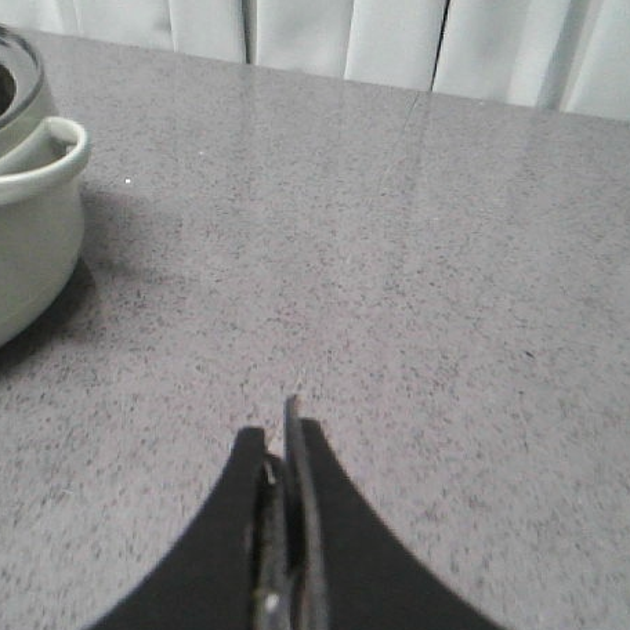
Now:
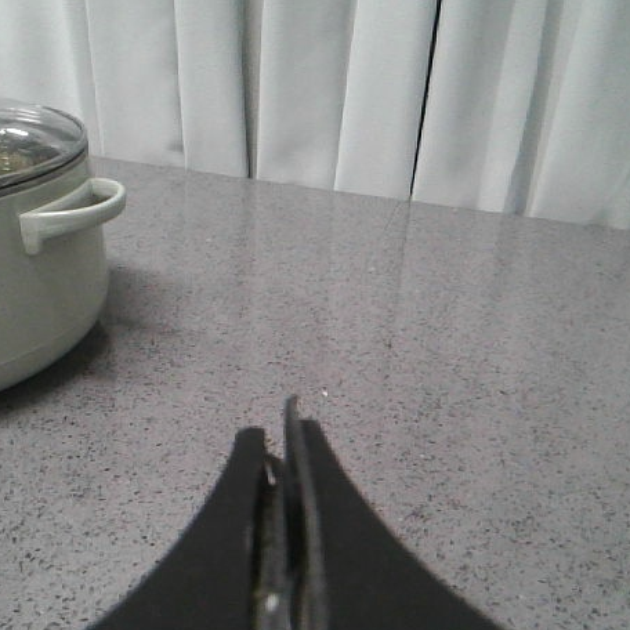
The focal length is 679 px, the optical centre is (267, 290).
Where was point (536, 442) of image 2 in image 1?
[564, 419]
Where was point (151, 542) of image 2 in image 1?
[138, 554]
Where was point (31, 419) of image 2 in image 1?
[5, 397]
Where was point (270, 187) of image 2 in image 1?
[271, 76]
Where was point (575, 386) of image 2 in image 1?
[609, 342]
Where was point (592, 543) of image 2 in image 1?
[620, 551]
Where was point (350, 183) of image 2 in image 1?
[363, 69]
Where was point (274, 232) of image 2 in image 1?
[276, 140]
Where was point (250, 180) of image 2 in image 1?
[249, 66]
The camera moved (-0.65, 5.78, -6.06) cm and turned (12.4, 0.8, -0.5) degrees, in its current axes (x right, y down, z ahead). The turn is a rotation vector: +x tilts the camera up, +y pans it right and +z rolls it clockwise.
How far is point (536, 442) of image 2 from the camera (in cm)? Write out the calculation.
In image 1: (564, 419)
Lens distortion: small
Without the rotation = (564, 419) rotated by (-12.4, -0.8, 0.5) degrees = (571, 582)
Shift in y = 582 − 442 = 140 px
Pixels from centre = 582 − 290 = 292 px
Depth = (focal length × move down − pixels from centre × move ahead) ÷ shift = (679 × 5.78 − 292 × (-6.06)) ÷ 140 = (3924.62 − (-1769.52)) ÷ 140 = 5694.14 ÷ 140 = 40.7 cm
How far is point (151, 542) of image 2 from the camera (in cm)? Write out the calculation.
In image 1: (138, 554)
Lens distortion: small
Without the rotation = (138, 554) rotated by (-12.4, -0.8, 0.5) degrees = (109, 742)
Shift in y = 742 − 542 = 200 px
Pixels from centre = 742 − 290 = 452 px
Depth = (focal length × move down − pixels from centre × move ahead) ÷ shift = (679 × 5.78 − 452 × (-6.06)) ÷ 200 = (3924.62 − (-2739.12)) ÷ 200 = 6663.74 ÷ 200 = 33.3 cm
